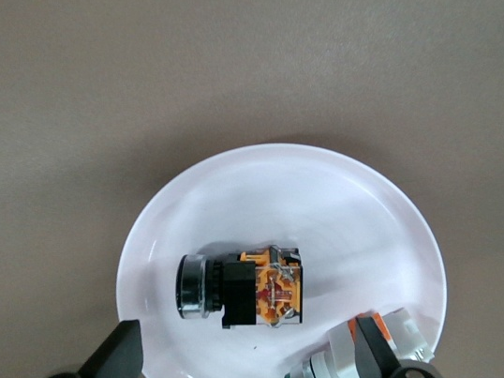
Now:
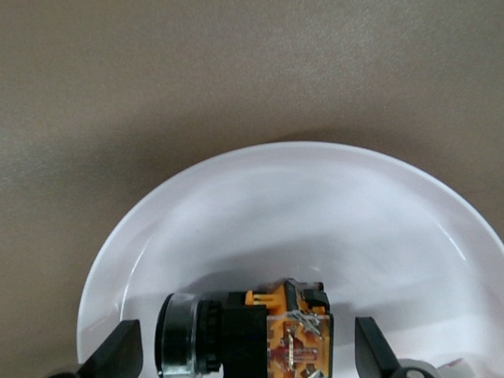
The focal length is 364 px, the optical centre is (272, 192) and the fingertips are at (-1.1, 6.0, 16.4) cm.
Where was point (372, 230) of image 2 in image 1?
[335, 209]
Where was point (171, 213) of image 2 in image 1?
[186, 195]
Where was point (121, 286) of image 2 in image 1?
[147, 252]
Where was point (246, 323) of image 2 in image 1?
[241, 273]
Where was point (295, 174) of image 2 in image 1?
[278, 168]
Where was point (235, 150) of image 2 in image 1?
[232, 149]
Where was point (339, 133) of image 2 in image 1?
[309, 137]
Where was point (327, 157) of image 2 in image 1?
[301, 155]
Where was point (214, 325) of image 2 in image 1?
[217, 274]
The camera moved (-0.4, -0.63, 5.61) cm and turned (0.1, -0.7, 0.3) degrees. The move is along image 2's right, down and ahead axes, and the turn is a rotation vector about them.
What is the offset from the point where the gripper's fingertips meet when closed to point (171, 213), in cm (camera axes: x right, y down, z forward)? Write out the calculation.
Same point in image 1: (186, 195)
Lens distortion: small
Corrected for the turn = (186, 195) rotated by (-0.1, 0.7, -0.3) degrees = (191, 196)
Parallax in x = 191 - 171 = 20 px
Pixels from centre = 191 - 272 = -81 px
Depth = (focal length * move right - pixels from centre * move ahead) / parallax = (364 * (-0.4) - (-81) * 5.61) / 20 = (-145.6 - (-454.41)) / 20 = 308.81 / 20 = 15.4 cm
Right of the camera = (x - centre x) * depth / focal length = (171 - 272) * 15.4 / 364 = -4.3 cm
Down from the camera = (y - centre y) * depth / focal length = (213 - 192) * 15.4 / 364 = 0.9 cm
From the fingertips = (right, down, depth) - fingertips = (-4.3, 0.9, 15.4) - (-1.1, 6.0, 16.4) = (-3.2, -5.1, -1.0) cm
Between the fingers? no
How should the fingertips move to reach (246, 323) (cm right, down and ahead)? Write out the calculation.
Same point in image 1: (241, 273)
Lens distortion: small
Corrected for the turn = (241, 273) rotated by (-0.1, 0.7, -0.3) degrees = (246, 274)
Parallax in y = 274 - 323 = -49 px
Pixels from centre = 274 - 192 = 82 px
Depth = (focal length * move down - pixels from centre * move ahead) / parallax = (364 * (-0.63) - 82 * 5.61) / (-49) = (-229.32 - 460.02) / (-49) = -689.34 / (-49) = 14.1 cm
Right of the camera = (x - centre x) * depth / focal length = (246 - 272) * 14.1 / 364 = -1.0 cm
Down from the camera = (y - centre y) * depth / focal length = (323 - 192) * 14.1 / 364 = 5.1 cm
From the fingertips = (right, down, depth) - fingertips = (-1.0, 5.1, 14.1) - (-1.1, 6.0, 16.4) = (0.1, -0.9, -2.3) cm
Between the fingers? maybe
